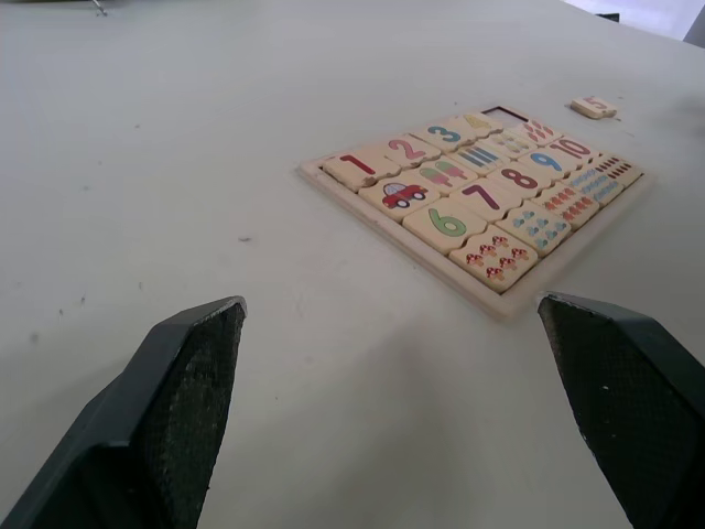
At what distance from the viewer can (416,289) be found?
0.566 ft

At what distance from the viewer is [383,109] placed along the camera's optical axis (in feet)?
0.966

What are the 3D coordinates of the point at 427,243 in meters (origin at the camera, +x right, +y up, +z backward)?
(0.033, 0.009, -0.191)

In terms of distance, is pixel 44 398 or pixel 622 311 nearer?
pixel 622 311

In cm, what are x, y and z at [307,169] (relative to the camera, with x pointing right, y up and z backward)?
(-2.2, 4.8, -22.2)

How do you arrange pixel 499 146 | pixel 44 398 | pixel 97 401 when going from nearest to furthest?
1. pixel 97 401
2. pixel 44 398
3. pixel 499 146

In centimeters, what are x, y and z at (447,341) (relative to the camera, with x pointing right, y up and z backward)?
(3.4, -2.8, -15.5)

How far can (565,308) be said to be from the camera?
9.1 centimetres

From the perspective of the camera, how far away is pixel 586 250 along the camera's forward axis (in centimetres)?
20.9

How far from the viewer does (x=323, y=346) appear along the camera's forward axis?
0.476 ft

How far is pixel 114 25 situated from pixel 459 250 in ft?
1.064

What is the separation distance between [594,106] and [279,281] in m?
0.333

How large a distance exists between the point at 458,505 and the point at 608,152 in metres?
0.270

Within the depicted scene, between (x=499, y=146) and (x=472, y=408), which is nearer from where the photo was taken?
(x=472, y=408)

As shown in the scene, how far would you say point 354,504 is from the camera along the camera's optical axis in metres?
0.110

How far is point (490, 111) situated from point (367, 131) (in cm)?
12.0

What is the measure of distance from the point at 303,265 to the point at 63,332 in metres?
0.083

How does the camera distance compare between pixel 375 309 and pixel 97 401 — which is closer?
pixel 97 401

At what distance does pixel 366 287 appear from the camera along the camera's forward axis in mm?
169

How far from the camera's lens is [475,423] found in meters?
0.133

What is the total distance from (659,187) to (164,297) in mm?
297

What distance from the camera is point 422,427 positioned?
0.129 metres

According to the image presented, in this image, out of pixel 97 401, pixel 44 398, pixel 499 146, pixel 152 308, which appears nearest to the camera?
pixel 97 401
